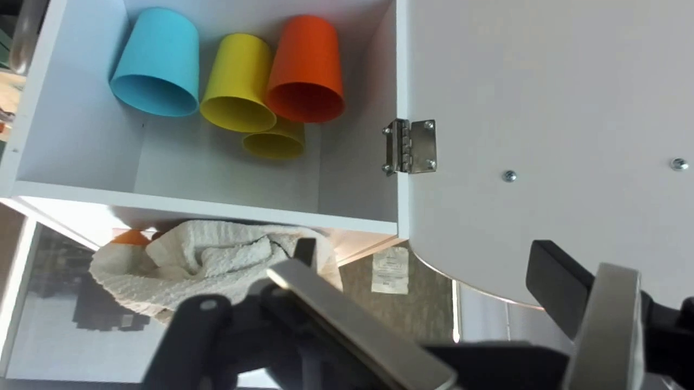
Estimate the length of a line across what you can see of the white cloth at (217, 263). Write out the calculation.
True size ≈ 14.7 cm
Endpoints: (102, 285), (330, 243)
Size in the image = √((330 - 102)² + (285 - 243)²) = 232 px
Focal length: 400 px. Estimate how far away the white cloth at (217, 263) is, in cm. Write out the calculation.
Distance = focal length × true size / size in the image = 400 × 14.7 / 232 = 25.3 cm
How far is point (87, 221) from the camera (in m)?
0.27
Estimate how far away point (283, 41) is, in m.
0.39
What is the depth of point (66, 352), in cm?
293.1
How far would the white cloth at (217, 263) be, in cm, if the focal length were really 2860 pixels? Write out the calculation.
Distance = focal length × true size / size in the image = 2860 × 14.7 / 232 = 181.2 cm
